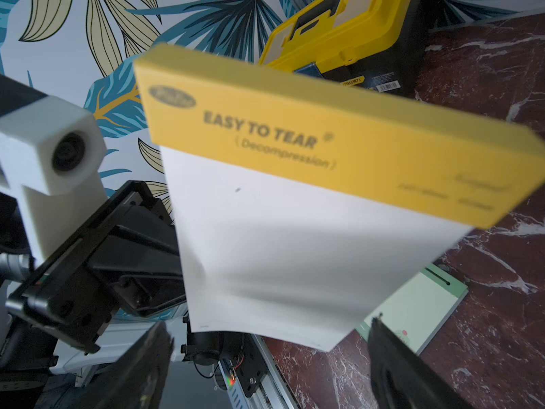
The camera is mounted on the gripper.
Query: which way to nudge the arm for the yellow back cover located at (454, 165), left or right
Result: right
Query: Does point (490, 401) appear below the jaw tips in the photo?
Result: yes
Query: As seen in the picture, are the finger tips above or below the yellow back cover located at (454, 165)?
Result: below
